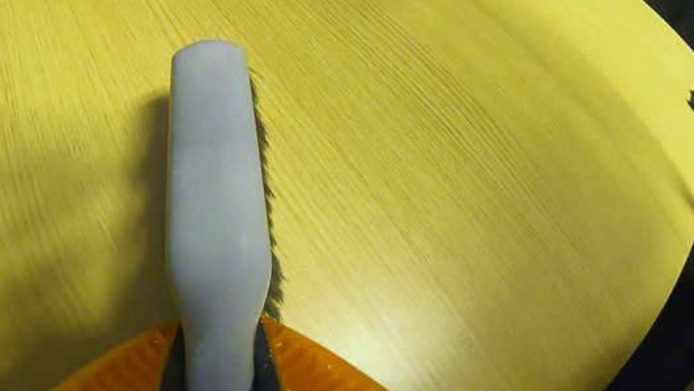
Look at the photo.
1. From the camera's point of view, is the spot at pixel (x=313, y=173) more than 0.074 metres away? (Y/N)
Y
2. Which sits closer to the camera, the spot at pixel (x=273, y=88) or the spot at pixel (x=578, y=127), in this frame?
spot at pixel (x=273, y=88)
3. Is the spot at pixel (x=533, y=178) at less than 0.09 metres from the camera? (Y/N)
N
